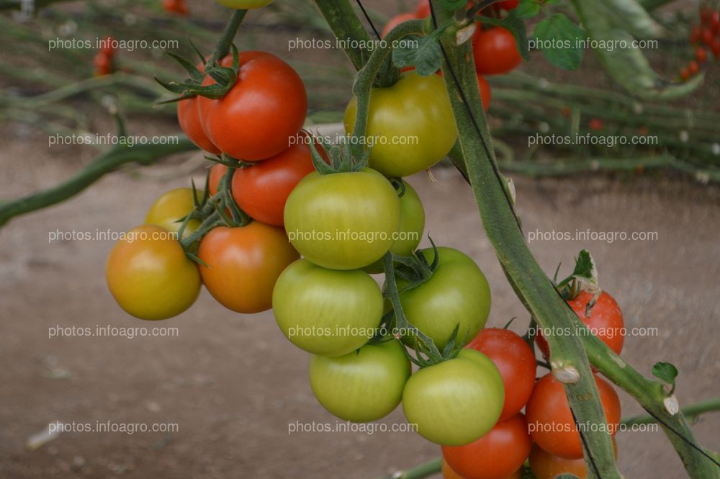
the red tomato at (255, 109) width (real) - 7.0 cm
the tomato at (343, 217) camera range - 67.2 cm
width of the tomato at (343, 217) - 6.8 cm
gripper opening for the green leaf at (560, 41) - 3.3 cm
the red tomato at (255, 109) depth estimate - 75.3 cm
